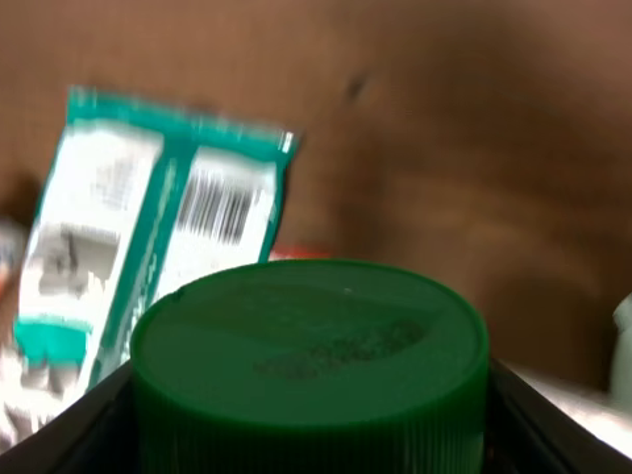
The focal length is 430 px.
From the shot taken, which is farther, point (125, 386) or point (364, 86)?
point (364, 86)

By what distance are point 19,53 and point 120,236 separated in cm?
15.2

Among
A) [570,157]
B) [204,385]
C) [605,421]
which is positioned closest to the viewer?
[204,385]

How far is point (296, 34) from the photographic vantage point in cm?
26.1

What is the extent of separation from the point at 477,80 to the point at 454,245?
99 millimetres

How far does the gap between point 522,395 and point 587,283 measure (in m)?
0.202

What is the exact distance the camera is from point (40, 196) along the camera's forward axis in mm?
253

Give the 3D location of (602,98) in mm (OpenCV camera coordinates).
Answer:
(165, -80, 249)

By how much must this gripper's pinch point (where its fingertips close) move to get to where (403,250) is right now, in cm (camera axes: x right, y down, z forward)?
(5.2, -2.7, 14.6)

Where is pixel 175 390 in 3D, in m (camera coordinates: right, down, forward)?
(-0.021, 0.023, 0.063)

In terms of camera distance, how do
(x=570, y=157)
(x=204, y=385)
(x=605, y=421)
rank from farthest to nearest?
(x=570, y=157)
(x=605, y=421)
(x=204, y=385)

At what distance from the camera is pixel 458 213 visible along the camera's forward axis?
0.796 ft

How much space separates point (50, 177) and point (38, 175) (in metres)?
0.027

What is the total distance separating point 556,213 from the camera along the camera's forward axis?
24.1 cm

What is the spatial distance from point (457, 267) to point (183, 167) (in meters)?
0.161

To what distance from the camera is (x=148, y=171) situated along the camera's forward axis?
231 millimetres

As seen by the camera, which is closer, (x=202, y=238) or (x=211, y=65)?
(x=202, y=238)

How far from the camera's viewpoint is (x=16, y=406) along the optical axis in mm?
212

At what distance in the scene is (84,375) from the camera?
0.216 metres

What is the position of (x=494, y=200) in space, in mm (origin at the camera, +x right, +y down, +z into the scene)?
(100, -20, 243)

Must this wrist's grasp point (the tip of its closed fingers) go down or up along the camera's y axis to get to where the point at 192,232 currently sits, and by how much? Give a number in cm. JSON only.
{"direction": "up", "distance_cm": 3.7}

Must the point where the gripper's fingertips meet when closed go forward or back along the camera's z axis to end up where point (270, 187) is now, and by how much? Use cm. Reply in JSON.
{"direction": "forward", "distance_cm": 14.2}

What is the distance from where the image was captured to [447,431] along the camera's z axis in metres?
0.065

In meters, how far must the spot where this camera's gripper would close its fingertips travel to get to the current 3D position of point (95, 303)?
0.168

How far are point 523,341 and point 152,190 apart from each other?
0.217m

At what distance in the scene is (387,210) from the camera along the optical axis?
0.245 metres

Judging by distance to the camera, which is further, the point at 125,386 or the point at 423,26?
the point at 423,26
